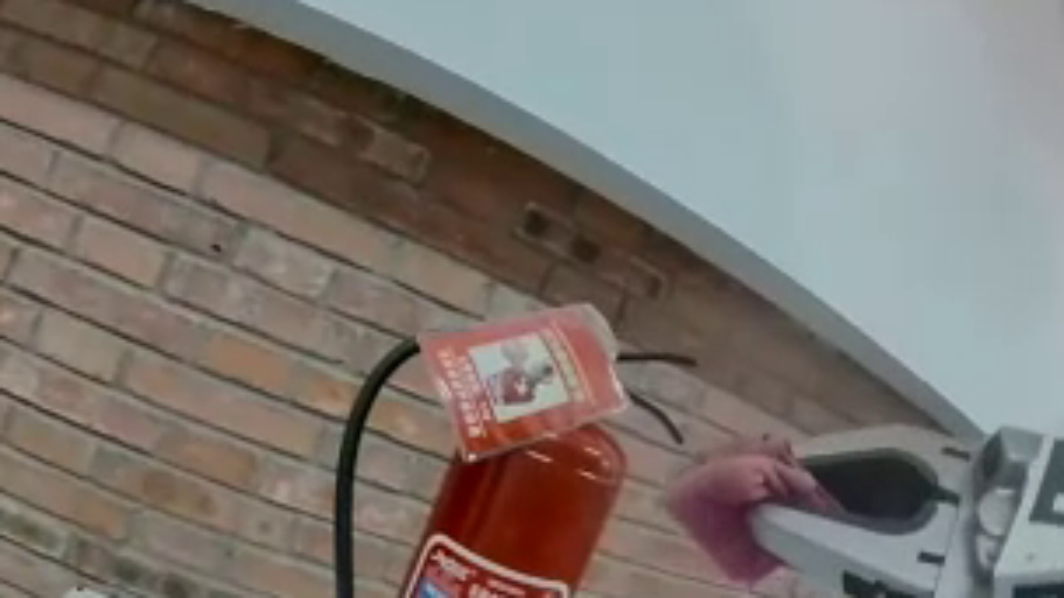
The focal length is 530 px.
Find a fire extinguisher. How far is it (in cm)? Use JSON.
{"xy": [512, 529], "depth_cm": 34.6}
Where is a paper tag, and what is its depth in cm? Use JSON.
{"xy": [519, 382], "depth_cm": 35.4}
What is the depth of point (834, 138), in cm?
61.6
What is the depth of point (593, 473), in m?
0.353
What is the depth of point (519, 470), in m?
0.348
